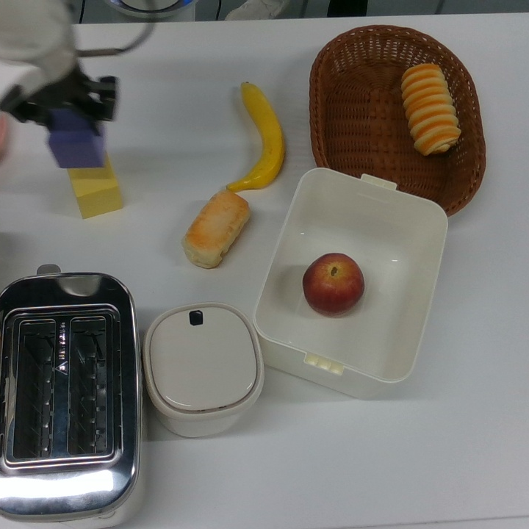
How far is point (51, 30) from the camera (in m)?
0.590
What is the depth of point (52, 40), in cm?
59.7
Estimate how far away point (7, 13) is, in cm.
53.7
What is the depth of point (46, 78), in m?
0.639
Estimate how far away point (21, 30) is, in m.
0.562
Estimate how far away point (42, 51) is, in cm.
60.2
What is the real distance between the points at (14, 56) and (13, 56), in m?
0.001
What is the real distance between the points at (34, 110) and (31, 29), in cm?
22.0
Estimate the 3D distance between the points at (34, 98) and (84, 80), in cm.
6.1
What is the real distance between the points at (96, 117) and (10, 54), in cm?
19.5
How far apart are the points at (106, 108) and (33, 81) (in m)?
0.139
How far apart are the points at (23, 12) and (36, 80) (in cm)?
9.4
